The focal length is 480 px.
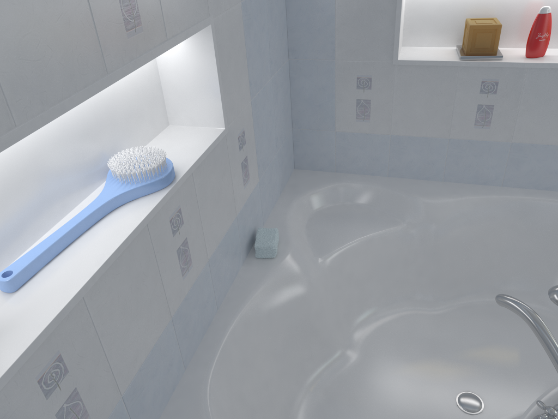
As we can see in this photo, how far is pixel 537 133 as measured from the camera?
2010mm

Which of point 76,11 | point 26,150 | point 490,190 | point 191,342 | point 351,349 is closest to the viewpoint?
point 76,11

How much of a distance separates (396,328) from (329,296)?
35cm

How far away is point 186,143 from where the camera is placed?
4.78 ft

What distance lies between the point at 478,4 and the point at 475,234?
968 mm

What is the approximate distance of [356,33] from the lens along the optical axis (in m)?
2.00

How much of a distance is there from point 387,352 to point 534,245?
819 mm

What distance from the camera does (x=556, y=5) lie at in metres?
1.91

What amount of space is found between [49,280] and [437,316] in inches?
65.8

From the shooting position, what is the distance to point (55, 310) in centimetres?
89

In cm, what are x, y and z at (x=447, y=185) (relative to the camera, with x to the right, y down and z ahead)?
(77, -11, 222)

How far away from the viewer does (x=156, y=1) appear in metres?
1.09

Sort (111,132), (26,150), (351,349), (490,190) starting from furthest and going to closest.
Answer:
(490,190), (351,349), (111,132), (26,150)

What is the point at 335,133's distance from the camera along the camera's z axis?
2273mm

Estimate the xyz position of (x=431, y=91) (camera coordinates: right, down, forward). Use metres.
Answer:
(0.64, -0.50, 2.04)

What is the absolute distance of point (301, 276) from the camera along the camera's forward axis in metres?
1.86

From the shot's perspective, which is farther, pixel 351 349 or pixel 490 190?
pixel 490 190

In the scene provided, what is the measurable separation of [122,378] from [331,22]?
1571 millimetres

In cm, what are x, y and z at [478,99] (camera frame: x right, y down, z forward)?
(83, -45, 200)

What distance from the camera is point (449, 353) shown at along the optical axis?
195 cm

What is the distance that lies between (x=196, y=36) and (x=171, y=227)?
0.56m

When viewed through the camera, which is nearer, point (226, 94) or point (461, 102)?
point (226, 94)

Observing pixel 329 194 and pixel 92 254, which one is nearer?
pixel 92 254
